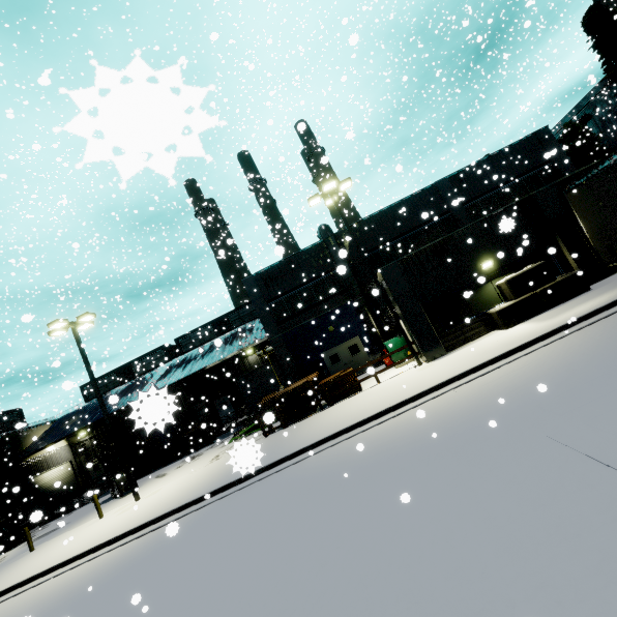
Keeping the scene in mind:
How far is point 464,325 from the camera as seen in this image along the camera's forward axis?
15692 millimetres

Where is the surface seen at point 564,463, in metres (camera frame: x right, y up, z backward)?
(3.77, -2.27, -4.92)

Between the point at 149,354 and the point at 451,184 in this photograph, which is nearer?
the point at 451,184

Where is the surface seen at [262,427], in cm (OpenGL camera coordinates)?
(-231, -593, -1675)

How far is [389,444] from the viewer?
29.0ft

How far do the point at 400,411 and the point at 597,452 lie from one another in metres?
6.44

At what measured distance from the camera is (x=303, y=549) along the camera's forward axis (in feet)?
19.7

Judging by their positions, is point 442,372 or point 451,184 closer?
point 442,372

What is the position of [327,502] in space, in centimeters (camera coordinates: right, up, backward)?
(42, -423, -732)

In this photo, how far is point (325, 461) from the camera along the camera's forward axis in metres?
10.00

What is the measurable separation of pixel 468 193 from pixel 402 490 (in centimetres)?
2357

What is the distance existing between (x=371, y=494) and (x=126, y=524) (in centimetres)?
1134

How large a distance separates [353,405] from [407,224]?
15.4 metres

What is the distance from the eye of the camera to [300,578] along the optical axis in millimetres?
5260

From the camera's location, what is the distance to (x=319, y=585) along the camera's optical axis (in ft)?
16.1

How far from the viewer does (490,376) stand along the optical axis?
10.3m

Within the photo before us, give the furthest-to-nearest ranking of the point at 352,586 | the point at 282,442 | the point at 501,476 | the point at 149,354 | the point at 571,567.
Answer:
the point at 149,354 → the point at 282,442 → the point at 501,476 → the point at 352,586 → the point at 571,567

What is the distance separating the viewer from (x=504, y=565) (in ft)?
12.3

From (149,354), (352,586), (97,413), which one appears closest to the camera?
(352,586)

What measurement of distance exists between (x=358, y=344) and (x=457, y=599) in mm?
20583

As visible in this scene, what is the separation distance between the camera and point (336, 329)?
2425 centimetres

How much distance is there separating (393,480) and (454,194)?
2267 centimetres

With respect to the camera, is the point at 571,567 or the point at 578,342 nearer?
the point at 571,567
